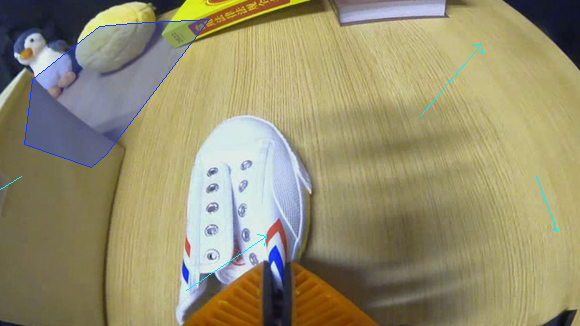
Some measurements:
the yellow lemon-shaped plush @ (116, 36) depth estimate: 353 millimetres
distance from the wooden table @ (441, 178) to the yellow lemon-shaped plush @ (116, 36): 520 millimetres
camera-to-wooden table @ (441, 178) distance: 188 millimetres
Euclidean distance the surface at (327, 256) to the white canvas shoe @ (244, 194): 76 millimetres
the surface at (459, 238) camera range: 159 millimetres
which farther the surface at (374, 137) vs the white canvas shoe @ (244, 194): the surface at (374, 137)
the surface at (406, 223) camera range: 177 millimetres
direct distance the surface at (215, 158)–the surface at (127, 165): 157 millimetres
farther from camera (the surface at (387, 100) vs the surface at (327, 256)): the surface at (387, 100)
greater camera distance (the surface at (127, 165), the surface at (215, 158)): the surface at (127, 165)
